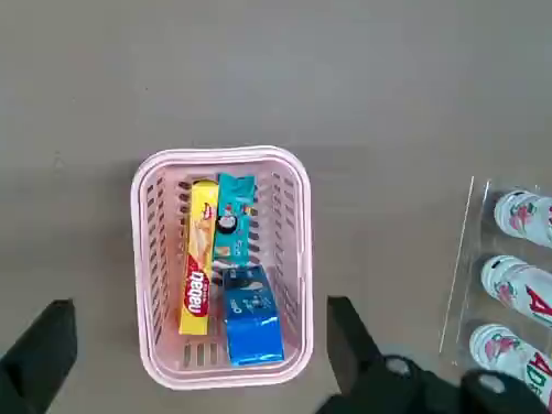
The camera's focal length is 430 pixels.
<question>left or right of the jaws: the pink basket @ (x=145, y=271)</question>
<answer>left</answer>
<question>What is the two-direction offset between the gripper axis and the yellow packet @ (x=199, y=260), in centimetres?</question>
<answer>left by 2.8 and down by 12.4</answer>
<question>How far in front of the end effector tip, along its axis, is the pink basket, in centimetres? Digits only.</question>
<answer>31.8</answer>
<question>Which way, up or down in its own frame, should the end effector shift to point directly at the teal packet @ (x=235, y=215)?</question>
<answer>down</answer>
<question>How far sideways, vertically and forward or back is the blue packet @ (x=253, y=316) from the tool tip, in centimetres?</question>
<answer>right by 3.5, down by 16.2 and forward by 29.5</answer>
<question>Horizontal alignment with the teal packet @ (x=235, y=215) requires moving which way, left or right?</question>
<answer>right</answer>
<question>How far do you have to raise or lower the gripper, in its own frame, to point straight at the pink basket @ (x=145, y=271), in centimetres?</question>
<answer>down by 12.0</answer>
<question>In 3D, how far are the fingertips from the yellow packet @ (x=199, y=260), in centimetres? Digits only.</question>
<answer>38.6</answer>
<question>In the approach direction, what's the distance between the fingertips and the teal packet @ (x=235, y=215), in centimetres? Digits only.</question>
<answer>42.9</answer>
